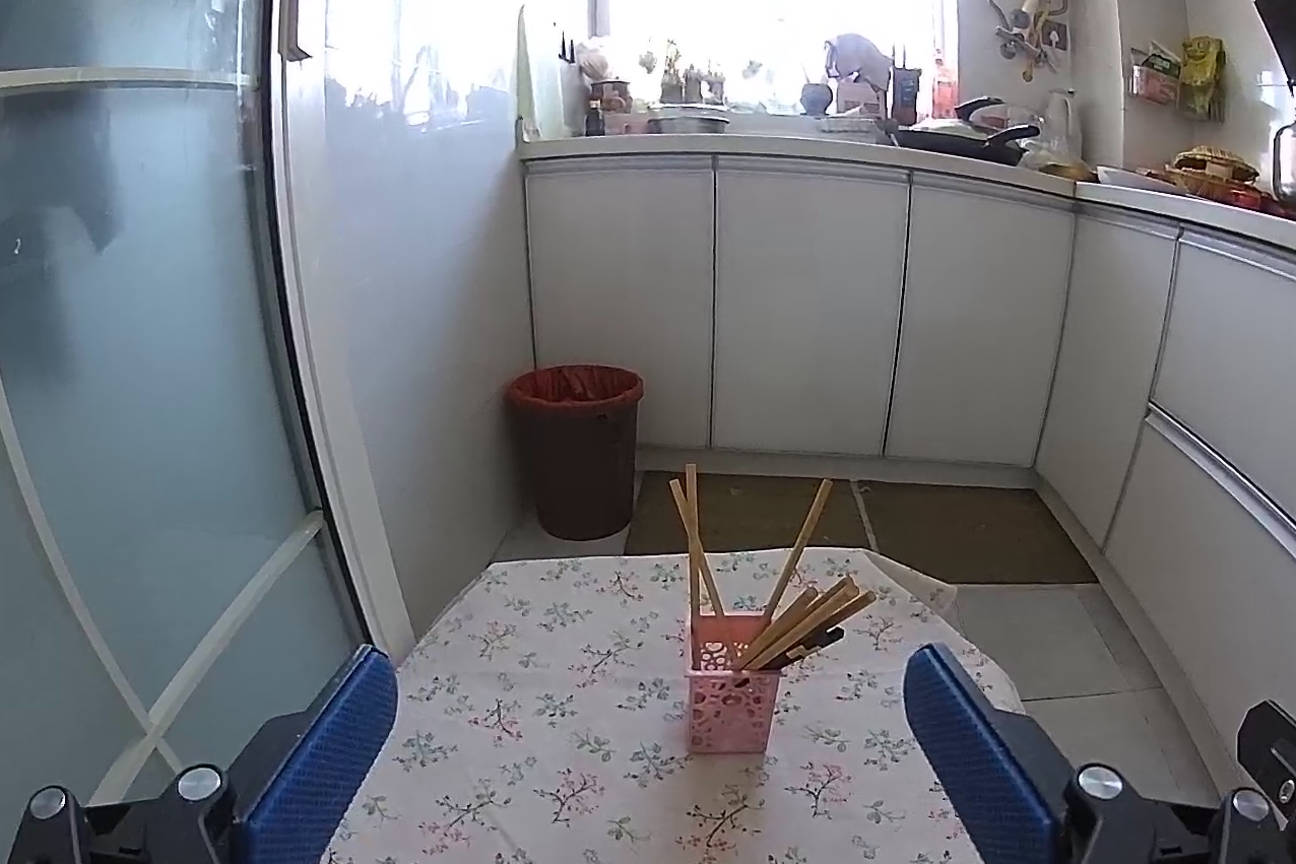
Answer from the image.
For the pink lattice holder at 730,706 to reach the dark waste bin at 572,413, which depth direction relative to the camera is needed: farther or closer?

farther

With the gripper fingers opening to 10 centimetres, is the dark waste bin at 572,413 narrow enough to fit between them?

no

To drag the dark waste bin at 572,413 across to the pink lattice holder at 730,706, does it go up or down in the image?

down

